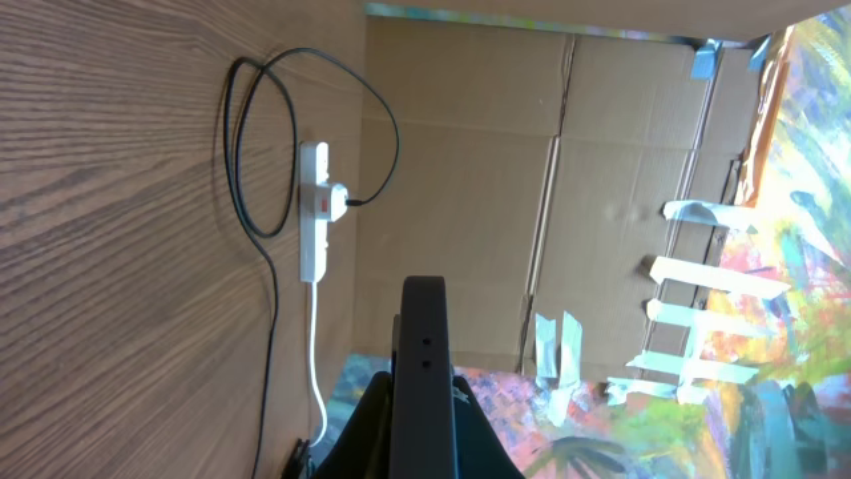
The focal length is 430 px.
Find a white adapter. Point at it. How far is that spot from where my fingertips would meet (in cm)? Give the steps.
Where the fingertips would meet: pixel (422, 393), depth ≈ 9.5 cm
White adapter: pixel (323, 194), depth ≈ 59.4 cm
Forward = object depth - fingertip depth = 59.4 - 9.5 = 49.9 cm
Right of the fingertips ≈ -14.0 cm
Down from the fingertips ≈ -9.6 cm
Total distance = sqrt(forward^2 + right^2 + down^2) = sqrt(49.9^2 + (-14.0)^2 + (-9.6)^2) = 52.7 cm
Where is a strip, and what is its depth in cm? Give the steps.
Position in the image: (674, 270)
Edge pixels: (651, 269), (789, 288)
Span in the image = sqrt((789 - 651)^2 + (288 - 269)^2) = 139 px
Actual span ≈ 32.7 cm
Distance = focal length * actual span / span in the image = 430 * 32.7 / 139 = 101.2 cm
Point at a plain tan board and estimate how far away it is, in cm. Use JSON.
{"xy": [739, 20], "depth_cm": 71.3}
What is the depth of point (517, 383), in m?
1.12
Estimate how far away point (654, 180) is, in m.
0.95
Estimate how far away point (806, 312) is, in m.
1.02
